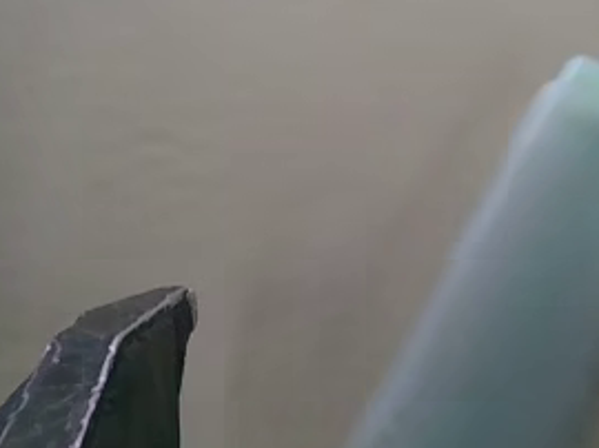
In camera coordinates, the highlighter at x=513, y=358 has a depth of 0.098 m.
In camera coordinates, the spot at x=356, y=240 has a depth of 0.123 m.
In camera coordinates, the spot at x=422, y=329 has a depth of 0.102 m.
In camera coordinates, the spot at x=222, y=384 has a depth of 0.116 m.
